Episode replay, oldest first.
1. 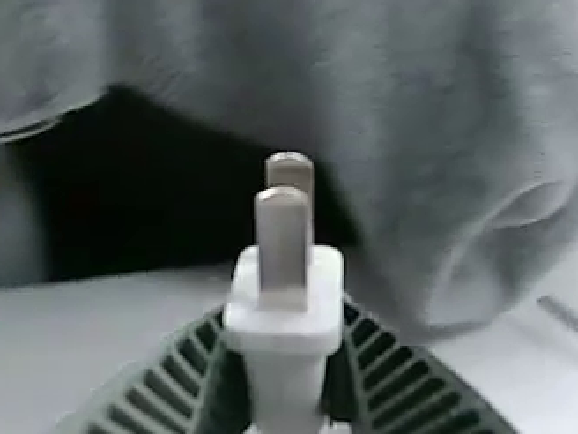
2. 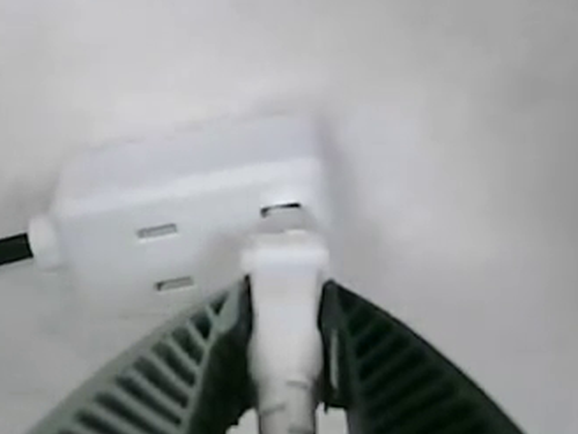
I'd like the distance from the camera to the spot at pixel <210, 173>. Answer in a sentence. From the viewpoint of this photo, the spot at pixel <210, 173> is 14 centimeters away.
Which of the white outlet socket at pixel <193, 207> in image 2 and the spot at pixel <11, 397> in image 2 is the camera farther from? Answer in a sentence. Between the white outlet socket at pixel <193, 207> in image 2 and the spot at pixel <11, 397> in image 2, the object deeper in the scene is the spot at pixel <11, 397> in image 2.
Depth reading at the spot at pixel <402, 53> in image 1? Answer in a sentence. The camera's distance to the spot at pixel <402, 53> in image 1 comes out to 39 centimeters.
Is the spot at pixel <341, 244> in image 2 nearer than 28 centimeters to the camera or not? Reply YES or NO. YES
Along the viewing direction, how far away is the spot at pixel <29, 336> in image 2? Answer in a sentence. The scene depth at the spot at pixel <29, 336> in image 2 is 18 centimeters.
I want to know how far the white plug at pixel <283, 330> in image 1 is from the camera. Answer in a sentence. From the lens, the white plug at pixel <283, 330> in image 1 is about 11 centimeters away.
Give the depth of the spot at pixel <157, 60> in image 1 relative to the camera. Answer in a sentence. The camera sees the spot at pixel <157, 60> in image 1 at a depth of 44 centimeters.
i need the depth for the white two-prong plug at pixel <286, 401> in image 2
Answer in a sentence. Seen from the camera, the white two-prong plug at pixel <286, 401> in image 2 lies at a depth of 12 centimeters.
